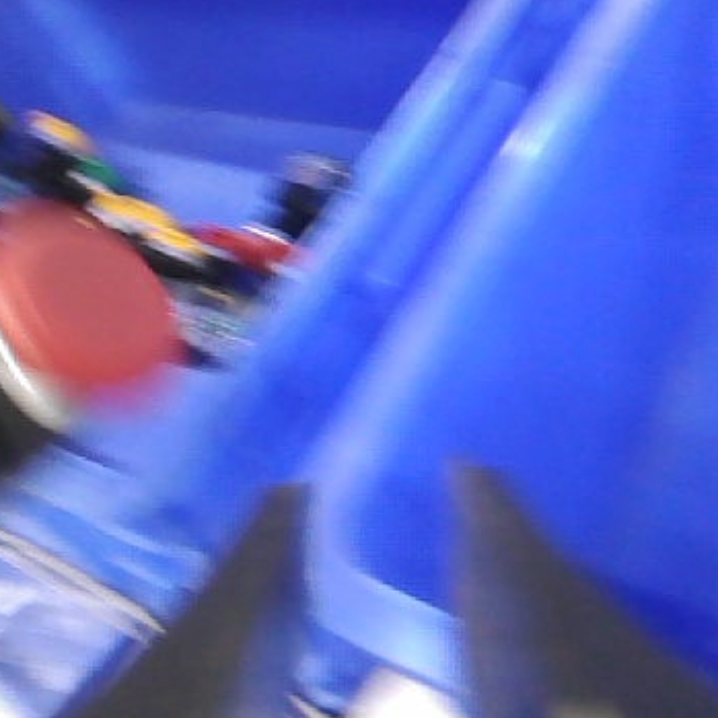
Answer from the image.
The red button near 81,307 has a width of 29 mm.
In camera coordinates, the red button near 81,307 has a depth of 179 mm.
